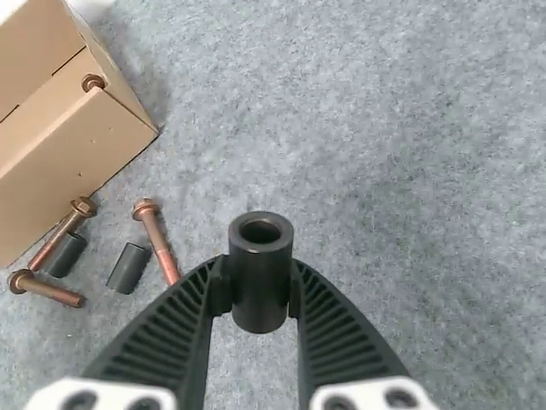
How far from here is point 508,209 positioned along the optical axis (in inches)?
8.36

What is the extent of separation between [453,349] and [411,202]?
0.276 feet

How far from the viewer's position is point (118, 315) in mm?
277

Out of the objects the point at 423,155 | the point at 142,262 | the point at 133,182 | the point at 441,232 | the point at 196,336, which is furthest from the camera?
the point at 133,182

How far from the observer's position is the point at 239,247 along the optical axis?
0.108 meters

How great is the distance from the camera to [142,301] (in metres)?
0.275

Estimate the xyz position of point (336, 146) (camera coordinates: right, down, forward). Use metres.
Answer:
(0.038, -0.040, 0.264)

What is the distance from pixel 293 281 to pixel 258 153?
0.180 meters

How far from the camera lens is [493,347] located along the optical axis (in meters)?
0.192

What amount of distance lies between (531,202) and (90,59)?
42.1 centimetres

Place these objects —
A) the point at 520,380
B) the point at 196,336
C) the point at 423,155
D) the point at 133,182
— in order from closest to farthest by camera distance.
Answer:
the point at 196,336 < the point at 520,380 < the point at 423,155 < the point at 133,182

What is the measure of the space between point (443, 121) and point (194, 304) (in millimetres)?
205

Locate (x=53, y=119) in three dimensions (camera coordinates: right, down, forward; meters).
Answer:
(-0.231, -0.087, 0.392)

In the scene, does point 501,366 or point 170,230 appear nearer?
point 501,366

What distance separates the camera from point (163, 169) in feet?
1.031

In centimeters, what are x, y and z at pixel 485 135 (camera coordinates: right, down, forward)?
(12.3, -4.2, 23.2)

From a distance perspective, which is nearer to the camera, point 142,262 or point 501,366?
point 501,366

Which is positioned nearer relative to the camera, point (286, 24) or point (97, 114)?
point (97, 114)

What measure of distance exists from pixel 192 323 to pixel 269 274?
0.084 feet

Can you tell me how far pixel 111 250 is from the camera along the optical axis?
0.302m

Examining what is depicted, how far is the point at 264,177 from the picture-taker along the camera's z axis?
27.6cm

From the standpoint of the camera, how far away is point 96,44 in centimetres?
35.7

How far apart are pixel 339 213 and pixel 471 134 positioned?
0.092 m
